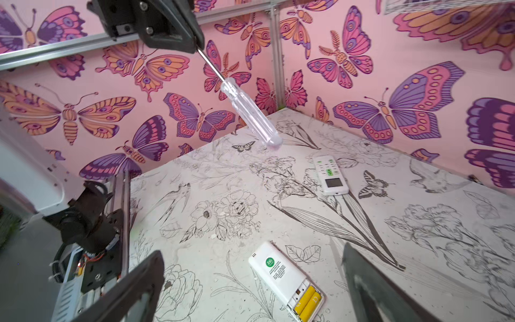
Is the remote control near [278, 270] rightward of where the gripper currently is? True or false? true
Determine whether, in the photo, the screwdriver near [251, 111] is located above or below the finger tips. above
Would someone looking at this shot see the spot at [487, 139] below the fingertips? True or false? false
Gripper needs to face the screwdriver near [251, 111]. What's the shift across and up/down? right: 0.1 cm, up: 4.9 cm
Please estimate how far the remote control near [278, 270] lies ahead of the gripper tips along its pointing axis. 13.5 cm
